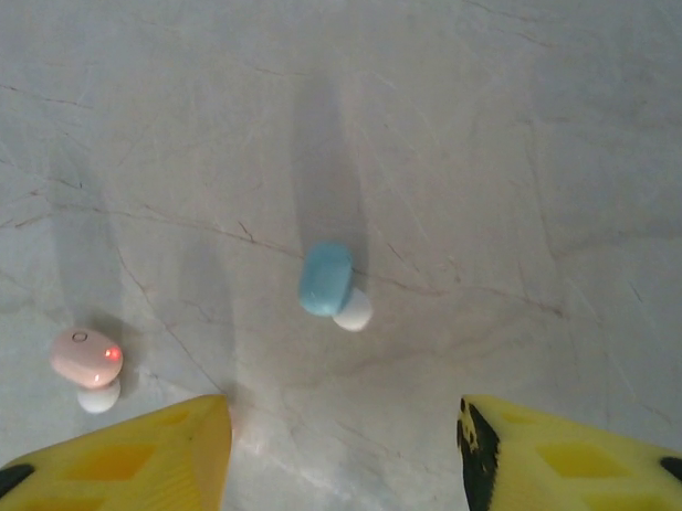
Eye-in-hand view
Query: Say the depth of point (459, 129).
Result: 13.2 cm.
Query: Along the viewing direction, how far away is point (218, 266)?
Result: 13.8 cm.
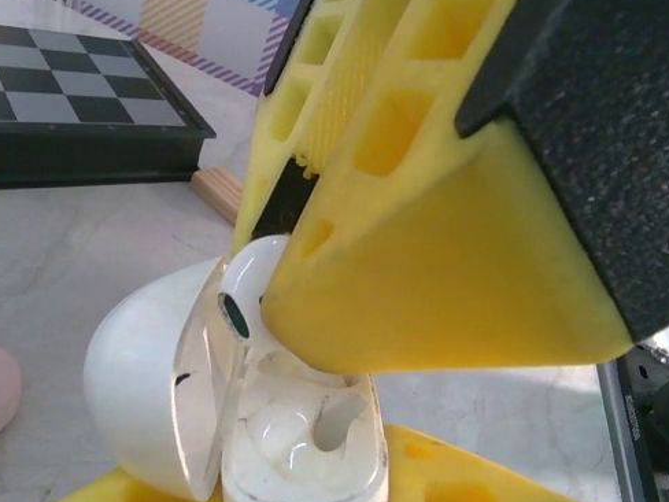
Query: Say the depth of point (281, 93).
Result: 9.0 cm.
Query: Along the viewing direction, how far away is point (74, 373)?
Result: 26.0 cm.
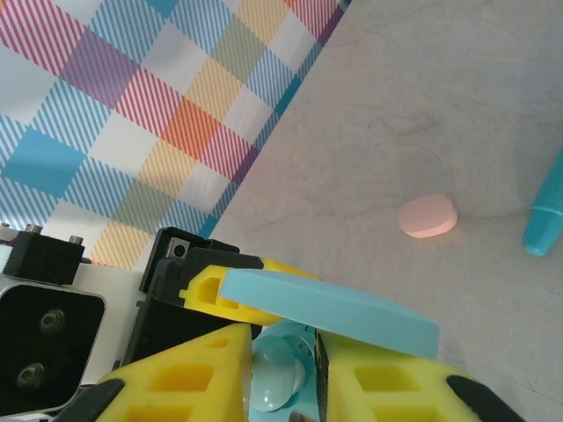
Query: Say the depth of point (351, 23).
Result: 64.5 cm.
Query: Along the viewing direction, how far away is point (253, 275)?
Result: 7.7 cm.
